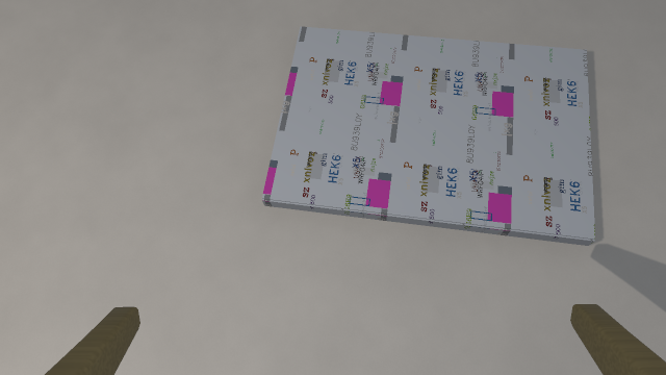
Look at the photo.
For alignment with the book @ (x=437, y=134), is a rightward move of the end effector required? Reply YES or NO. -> YES
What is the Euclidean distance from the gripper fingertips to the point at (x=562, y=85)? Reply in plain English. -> roughly 300 mm
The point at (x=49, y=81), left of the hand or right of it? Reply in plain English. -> Left for the point at (x=49, y=81).
